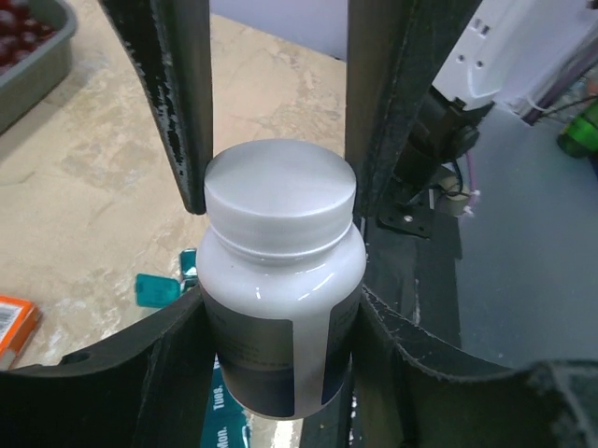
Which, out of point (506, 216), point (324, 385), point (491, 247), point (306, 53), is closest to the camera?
point (324, 385)

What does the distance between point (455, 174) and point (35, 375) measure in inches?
20.27

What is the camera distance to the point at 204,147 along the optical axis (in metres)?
0.088

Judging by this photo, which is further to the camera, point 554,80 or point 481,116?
point 554,80

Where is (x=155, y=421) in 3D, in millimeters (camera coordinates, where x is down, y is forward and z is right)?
(43, 79, -33)

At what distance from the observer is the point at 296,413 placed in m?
0.124

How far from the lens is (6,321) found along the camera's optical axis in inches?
10.26

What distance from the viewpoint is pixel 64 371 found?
0.059 metres

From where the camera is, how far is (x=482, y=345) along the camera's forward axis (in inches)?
14.99

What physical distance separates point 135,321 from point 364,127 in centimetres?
29.3

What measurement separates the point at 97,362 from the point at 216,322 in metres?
0.040

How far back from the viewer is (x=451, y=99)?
353 mm

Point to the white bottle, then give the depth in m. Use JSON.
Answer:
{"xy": [279, 272], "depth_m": 0.090}

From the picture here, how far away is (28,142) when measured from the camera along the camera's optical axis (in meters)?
0.372

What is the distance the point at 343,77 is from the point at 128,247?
0.439 meters

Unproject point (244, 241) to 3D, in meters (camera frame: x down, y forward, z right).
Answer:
(0.003, 0.085, -0.014)

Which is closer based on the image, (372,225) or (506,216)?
(372,225)

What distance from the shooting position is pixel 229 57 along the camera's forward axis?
54.4 centimetres
